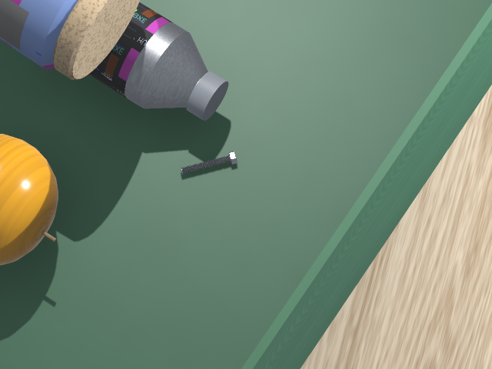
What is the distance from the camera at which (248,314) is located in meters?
1.128

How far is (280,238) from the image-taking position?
1.145m

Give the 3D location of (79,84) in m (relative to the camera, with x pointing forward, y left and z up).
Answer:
(1.184, 0.112, 0.068)

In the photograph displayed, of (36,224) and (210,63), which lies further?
(210,63)

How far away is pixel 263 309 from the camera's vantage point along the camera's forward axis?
1.129 m

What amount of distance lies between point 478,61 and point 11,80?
0.325 meters

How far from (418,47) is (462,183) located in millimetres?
100

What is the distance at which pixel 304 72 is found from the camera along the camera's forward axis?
3.883ft

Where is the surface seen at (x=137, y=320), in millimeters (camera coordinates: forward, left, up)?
(1128, 70, -88)

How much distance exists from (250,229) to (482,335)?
0.540 feet

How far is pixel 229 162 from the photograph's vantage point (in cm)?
116.3

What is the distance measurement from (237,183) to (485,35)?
0.214 meters

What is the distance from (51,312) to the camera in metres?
1.131

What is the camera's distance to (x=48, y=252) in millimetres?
1145

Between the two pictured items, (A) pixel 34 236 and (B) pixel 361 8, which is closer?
(A) pixel 34 236

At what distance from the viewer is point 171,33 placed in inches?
44.74

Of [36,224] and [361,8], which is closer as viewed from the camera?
[36,224]
